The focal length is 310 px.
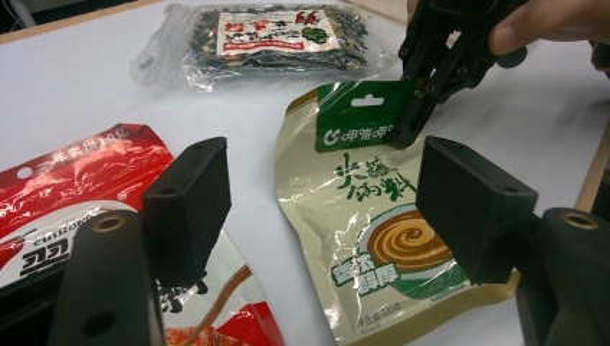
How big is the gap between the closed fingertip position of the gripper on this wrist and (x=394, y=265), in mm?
93

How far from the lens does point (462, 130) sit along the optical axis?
269mm

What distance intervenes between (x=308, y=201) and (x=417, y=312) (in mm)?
92

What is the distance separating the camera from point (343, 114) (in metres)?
0.217

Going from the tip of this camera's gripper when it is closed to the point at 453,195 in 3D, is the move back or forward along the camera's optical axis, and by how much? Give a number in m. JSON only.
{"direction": "back", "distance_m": 0.018}

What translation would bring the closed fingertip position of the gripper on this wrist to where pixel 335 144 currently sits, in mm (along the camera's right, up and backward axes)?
(18, 16, -119)

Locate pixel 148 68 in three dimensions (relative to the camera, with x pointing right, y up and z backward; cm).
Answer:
(-14.8, 9.9, -29.4)

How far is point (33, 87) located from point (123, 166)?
0.535 feet

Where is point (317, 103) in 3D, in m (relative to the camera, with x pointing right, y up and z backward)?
(0.008, 0.048, -0.212)

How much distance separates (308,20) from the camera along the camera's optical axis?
34.3 cm

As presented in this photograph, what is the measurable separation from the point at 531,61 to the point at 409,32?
0.750 ft

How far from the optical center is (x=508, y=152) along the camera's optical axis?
254 millimetres

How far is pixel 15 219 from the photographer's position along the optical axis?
0.177 metres

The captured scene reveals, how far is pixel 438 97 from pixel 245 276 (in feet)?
0.569

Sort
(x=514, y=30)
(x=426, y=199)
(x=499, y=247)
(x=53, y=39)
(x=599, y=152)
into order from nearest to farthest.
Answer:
(x=499, y=247) < (x=426, y=199) < (x=514, y=30) < (x=599, y=152) < (x=53, y=39)

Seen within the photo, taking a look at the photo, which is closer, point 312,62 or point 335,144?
point 335,144

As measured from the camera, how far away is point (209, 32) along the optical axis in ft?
1.060

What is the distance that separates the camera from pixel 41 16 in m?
1.435

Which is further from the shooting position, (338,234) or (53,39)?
(53,39)

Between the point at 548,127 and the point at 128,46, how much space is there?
42.7 centimetres

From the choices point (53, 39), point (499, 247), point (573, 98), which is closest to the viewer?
point (499, 247)

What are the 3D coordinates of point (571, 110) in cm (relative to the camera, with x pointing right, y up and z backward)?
(25.8, 6.1, -29.9)

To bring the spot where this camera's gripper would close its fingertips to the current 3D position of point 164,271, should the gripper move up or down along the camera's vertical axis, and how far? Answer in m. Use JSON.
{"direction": "down", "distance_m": 0.030}

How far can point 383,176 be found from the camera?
8.43 inches

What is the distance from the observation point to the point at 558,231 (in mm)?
65

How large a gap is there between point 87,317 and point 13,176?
0.199 metres

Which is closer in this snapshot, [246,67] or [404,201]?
[404,201]
